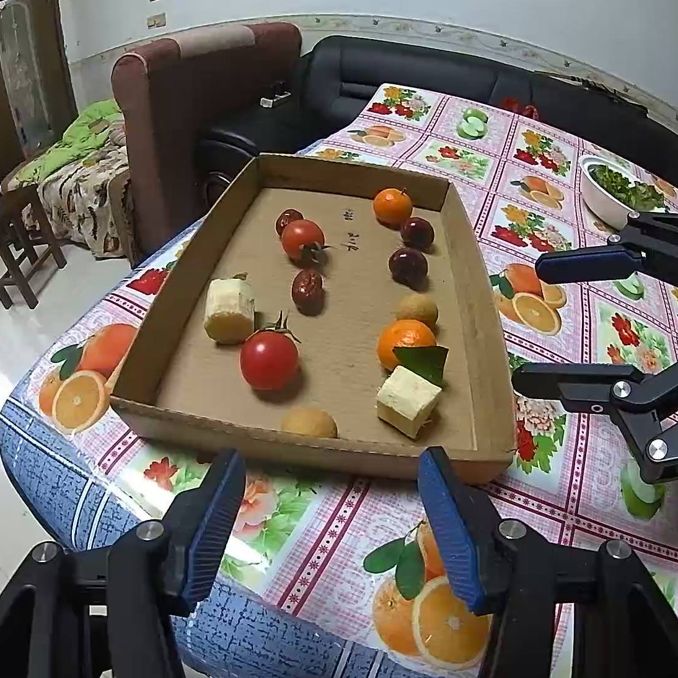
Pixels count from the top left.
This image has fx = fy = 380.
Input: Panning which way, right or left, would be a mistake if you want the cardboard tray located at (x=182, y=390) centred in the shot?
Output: right
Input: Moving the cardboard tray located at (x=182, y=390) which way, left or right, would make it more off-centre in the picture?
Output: left
